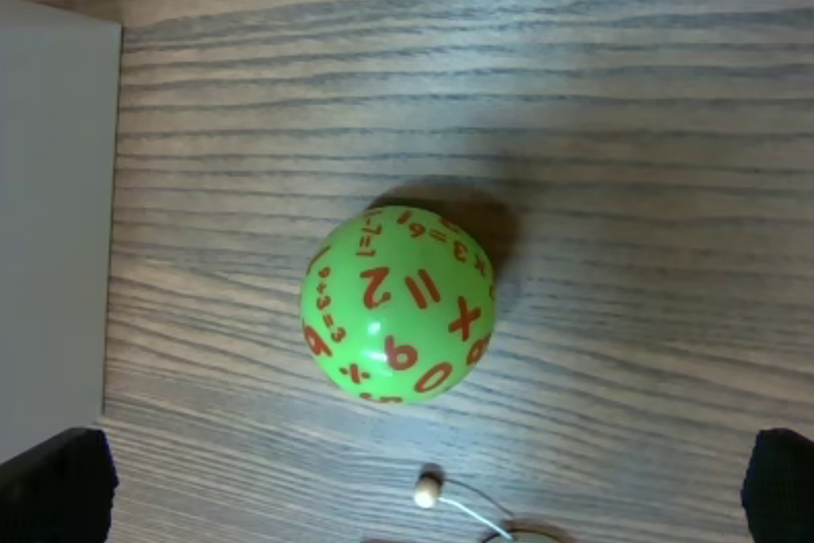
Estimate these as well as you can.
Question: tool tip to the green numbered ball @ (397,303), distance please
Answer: around 10.1 cm

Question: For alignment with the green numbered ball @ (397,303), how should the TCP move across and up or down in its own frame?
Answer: left: 0.7 cm, down: 3.1 cm

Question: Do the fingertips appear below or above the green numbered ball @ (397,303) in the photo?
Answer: below

